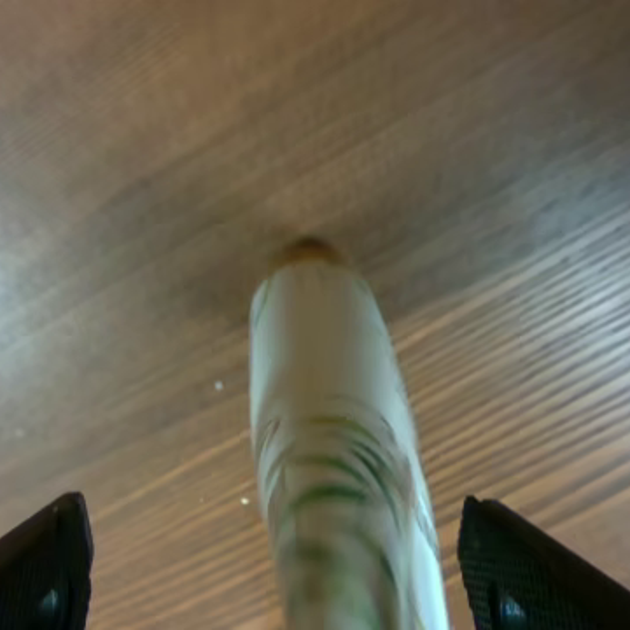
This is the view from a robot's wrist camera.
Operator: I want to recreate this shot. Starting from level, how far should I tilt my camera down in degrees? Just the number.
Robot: 68
